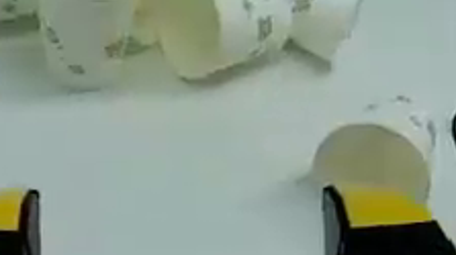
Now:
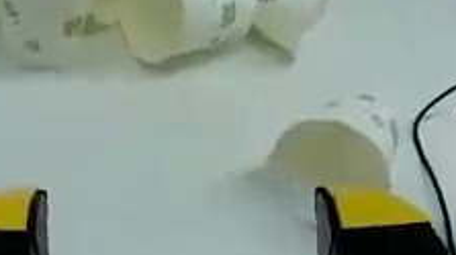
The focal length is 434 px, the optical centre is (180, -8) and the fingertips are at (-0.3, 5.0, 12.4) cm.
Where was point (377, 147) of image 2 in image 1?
[415, 146]
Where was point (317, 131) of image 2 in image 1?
[357, 134]
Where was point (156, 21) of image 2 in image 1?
[194, 39]
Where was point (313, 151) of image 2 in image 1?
[353, 154]
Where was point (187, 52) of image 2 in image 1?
[228, 66]
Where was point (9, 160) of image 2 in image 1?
[49, 177]
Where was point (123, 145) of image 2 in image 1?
[168, 161]
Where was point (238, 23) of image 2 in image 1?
[274, 36]
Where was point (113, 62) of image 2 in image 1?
[156, 80]
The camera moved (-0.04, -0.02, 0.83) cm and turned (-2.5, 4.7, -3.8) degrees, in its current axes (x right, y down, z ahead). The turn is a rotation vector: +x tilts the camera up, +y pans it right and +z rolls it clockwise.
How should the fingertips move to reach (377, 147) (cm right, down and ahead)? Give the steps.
Same point in image 1: (415, 146)
Lens distortion: too large to triangulate
Depth by eye ≈ 20.0 cm
Right of the camera ≈ 10.3 cm
Down from the camera ≈ 8.2 cm
From the fingertips = (right, down, depth) - fingertips = (10.3, 8.2, 20.0) - (-0.3, 5.0, 12.4) = (10.6, 3.2, 7.6) cm
Between the fingers? no
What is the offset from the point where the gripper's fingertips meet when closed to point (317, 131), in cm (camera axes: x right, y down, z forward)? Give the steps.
Same point in image 1: (357, 134)
Lens distortion: too large to triangulate
Depth by eye ≈ 21.4 cm
Right of the camera ≈ 7.3 cm
Down from the camera ≈ 7.4 cm
From the fingertips = (right, down, depth) - fingertips = (7.3, 7.4, 21.4) - (-0.3, 5.0, 12.4) = (7.6, 2.4, 9.0) cm
Between the fingers? no
